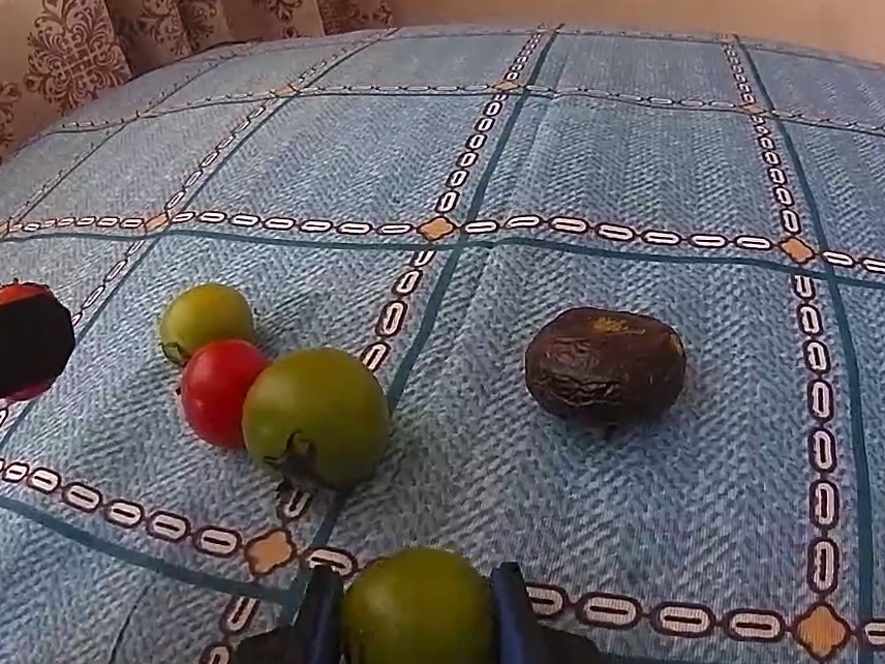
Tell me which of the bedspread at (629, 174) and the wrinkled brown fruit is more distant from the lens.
The bedspread.
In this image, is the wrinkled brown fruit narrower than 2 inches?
Yep.
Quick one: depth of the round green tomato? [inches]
Approx. 5.5 inches.
